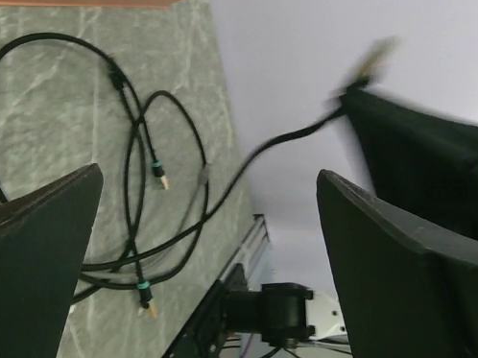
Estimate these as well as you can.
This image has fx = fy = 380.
Compared with the fingertips, the connector seen at (x=156, y=167) sits off to the side by 82 mm to the left.
Projected onto the approach axis, the distance from the fingertips to the connector seen at (x=156, y=167) comes to 194 mm.
